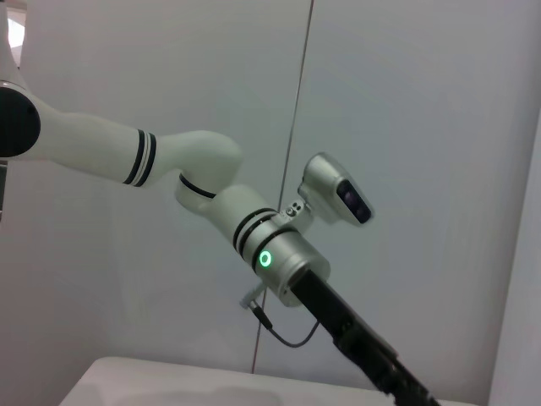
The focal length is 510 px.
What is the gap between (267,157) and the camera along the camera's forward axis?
71.9 centimetres

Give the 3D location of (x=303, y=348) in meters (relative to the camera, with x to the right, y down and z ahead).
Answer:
(0.041, 0.212, 0.755)

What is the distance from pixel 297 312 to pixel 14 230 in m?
0.402

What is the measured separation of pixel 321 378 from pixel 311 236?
0.703ft

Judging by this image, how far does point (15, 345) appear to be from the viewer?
27.54 inches

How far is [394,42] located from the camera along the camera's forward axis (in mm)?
728

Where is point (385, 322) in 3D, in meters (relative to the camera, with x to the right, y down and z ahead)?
(0.164, 0.177, 0.768)

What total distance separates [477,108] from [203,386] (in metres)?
0.548

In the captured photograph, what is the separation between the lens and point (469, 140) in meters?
0.758

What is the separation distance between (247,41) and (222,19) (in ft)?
0.143

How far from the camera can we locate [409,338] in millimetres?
776

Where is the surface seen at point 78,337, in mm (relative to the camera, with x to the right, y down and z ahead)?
(-272, 182, 709)

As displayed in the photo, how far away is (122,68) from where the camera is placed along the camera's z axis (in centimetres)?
68.5

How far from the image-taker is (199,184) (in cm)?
52.5

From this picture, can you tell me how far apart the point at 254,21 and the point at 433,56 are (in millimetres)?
260

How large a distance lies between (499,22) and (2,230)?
2.461ft

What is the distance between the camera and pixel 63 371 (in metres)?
0.711

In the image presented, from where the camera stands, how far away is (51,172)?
685 mm
